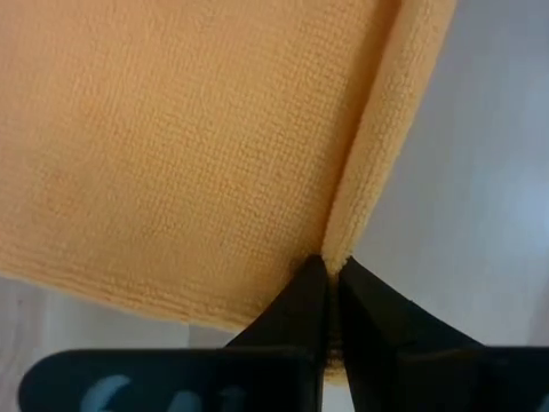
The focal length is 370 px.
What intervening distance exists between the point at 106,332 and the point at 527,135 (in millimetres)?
143

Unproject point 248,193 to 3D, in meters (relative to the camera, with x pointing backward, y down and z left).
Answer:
(-0.106, -0.003, 0.007)

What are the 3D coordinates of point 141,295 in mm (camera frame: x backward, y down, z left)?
(-107, 26, 38)

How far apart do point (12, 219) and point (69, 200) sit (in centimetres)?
1.5

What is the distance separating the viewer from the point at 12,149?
100 millimetres

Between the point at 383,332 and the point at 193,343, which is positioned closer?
the point at 383,332

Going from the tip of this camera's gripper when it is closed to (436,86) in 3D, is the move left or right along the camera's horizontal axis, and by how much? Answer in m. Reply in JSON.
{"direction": "right", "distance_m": 0.031}

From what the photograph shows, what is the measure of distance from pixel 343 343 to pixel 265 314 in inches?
1.16

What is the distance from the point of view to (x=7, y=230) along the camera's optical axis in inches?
4.01

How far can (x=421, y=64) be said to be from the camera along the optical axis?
9.9cm

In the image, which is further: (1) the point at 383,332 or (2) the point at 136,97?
(2) the point at 136,97

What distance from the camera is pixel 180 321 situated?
0.356ft

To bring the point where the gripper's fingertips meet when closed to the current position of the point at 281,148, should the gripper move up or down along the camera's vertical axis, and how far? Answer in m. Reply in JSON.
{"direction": "up", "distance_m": 0.036}

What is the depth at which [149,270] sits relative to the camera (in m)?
0.106

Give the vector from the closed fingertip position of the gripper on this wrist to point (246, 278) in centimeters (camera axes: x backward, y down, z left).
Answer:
(0.0, 0.1, 2.4)

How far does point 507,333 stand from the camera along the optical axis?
12.7 centimetres

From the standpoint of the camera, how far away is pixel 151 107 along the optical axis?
0.330ft

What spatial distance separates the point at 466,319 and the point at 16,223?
14.2 centimetres

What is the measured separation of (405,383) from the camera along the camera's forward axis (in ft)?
0.169

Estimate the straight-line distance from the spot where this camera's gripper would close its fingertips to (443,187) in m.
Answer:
0.045

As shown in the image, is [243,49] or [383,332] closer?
[383,332]

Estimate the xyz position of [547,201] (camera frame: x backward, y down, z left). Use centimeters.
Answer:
(-11.6, -0.1, -8.9)

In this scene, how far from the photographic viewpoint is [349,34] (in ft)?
0.328

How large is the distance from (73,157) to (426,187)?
10.1 centimetres
